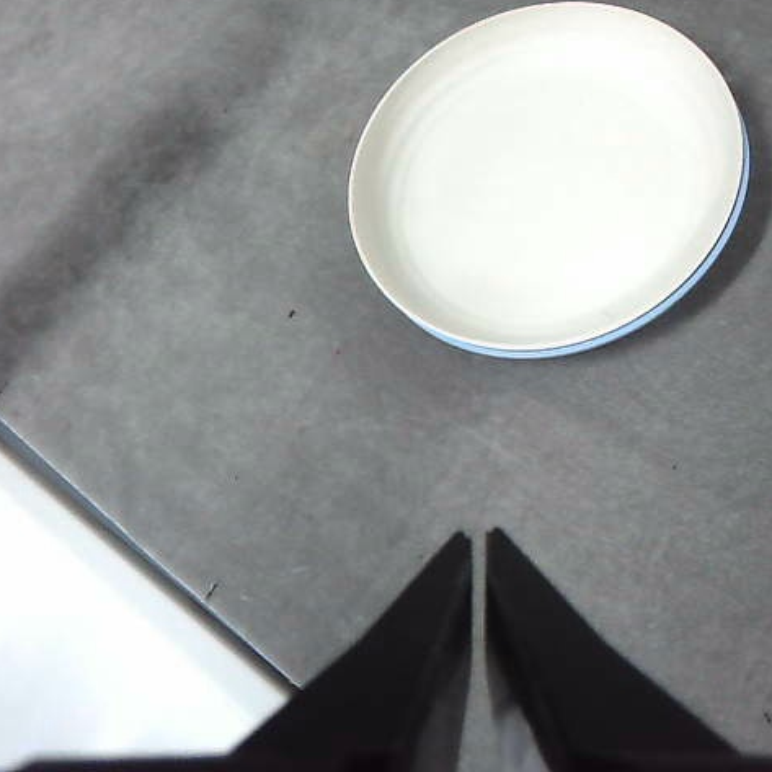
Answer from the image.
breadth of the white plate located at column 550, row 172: 0.201 m.
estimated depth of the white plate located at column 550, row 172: 0.404 m.
